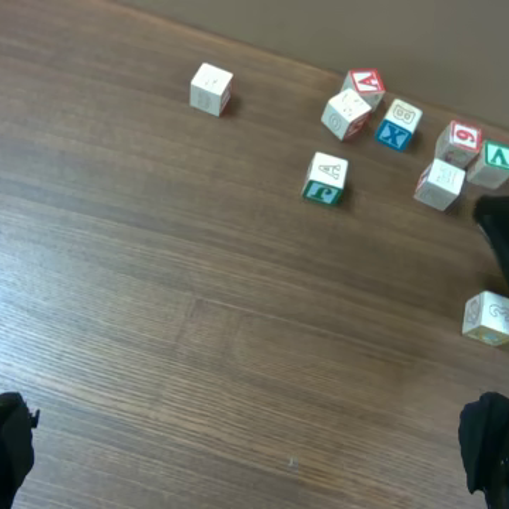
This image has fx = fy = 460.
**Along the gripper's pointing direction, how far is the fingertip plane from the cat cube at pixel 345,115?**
366 mm.

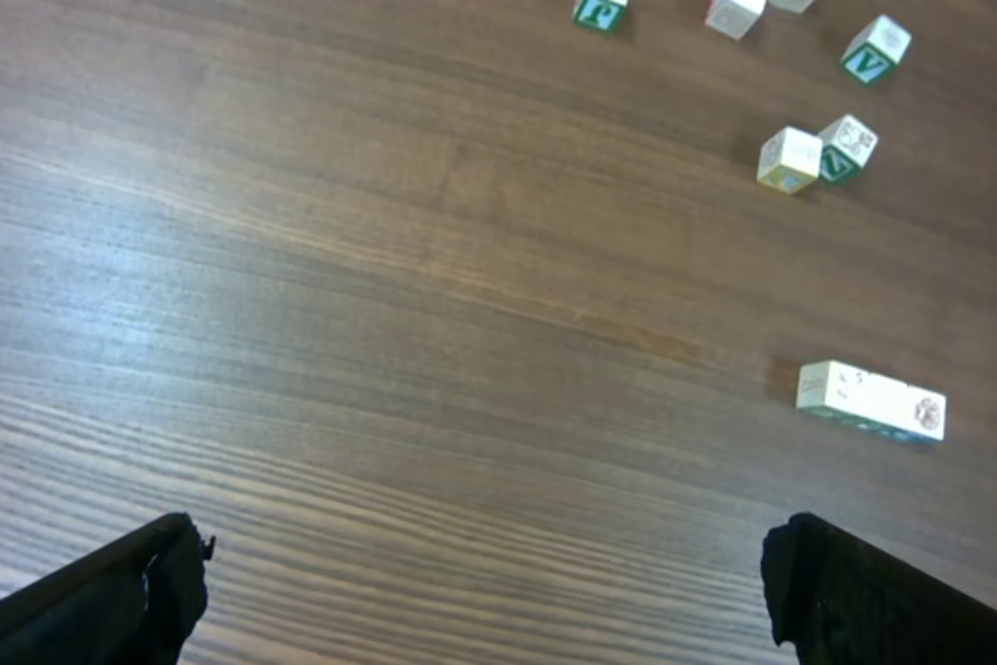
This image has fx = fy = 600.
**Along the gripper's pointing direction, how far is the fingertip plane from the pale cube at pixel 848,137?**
370 mm.

